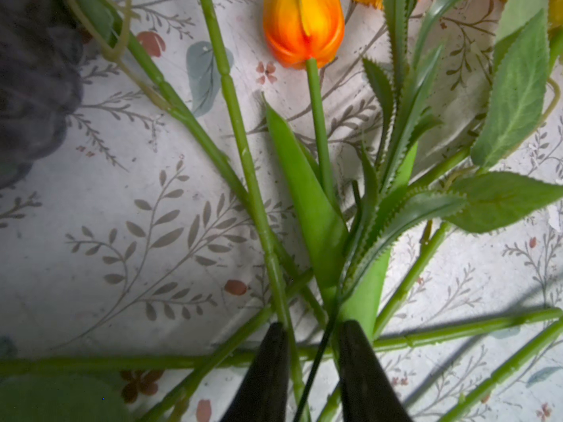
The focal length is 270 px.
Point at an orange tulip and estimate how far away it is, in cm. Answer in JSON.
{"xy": [304, 22], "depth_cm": 10.1}
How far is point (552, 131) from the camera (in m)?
0.167
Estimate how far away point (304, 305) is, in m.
0.124
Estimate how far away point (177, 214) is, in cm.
11.3
